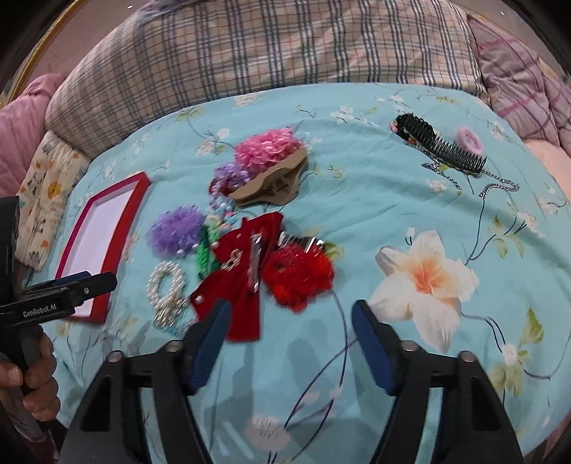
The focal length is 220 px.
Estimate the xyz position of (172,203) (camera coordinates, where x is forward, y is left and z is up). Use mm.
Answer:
(312, 187, 65)

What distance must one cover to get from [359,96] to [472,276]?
368mm

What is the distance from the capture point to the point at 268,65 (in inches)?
14.57

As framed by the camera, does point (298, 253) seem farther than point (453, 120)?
No

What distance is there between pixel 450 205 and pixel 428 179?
0.044 m

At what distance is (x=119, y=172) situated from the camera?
39.3 centimetres

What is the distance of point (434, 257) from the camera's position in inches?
6.43

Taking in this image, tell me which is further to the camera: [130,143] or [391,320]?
[130,143]

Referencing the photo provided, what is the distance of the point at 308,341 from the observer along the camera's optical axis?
0.480 feet

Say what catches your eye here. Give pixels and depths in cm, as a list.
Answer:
- black toothed comb clip [443,146]: 23.1 cm

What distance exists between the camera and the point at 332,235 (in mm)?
205

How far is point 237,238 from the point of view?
21.9cm

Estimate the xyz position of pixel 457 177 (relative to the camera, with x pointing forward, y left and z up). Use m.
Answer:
(0.209, -0.212, 0.085)

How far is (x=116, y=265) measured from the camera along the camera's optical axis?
255 mm

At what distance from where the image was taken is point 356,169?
24.4cm

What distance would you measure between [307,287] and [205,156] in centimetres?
32.1

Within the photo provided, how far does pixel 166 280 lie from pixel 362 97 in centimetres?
44.1

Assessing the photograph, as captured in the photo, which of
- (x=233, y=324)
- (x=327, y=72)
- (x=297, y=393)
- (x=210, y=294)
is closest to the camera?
(x=297, y=393)
